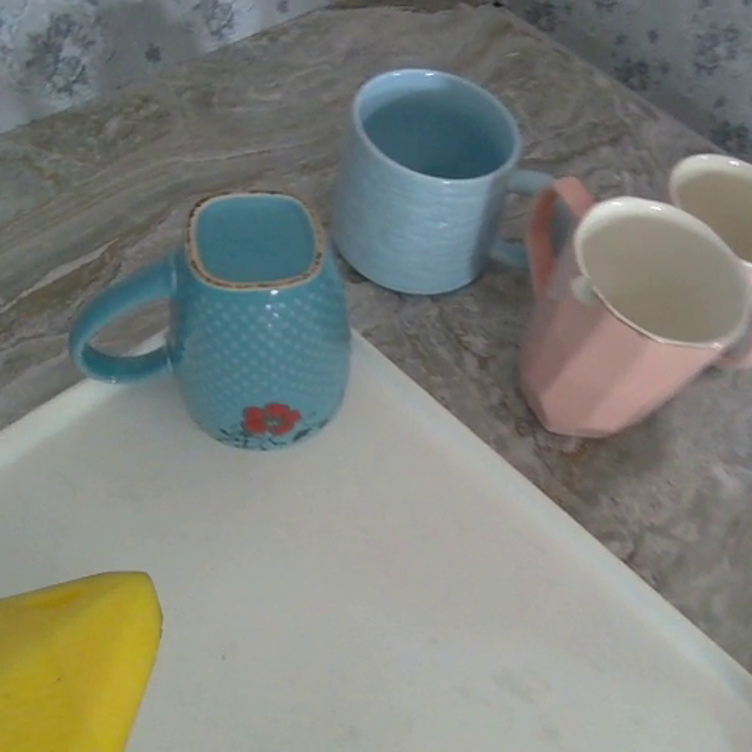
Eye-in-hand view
- If horizontal pixel positions are counted from the image's right edge, is the teal dotted ceramic mug's value smaller or larger than the gripper's?
[A] larger [B] smaller
- [A] larger
- From the camera's view, if the gripper moved a little leftward, would the space between it and the teal dotted ceramic mug get smaller or larger?
[A] larger [B] smaller
- [B] smaller
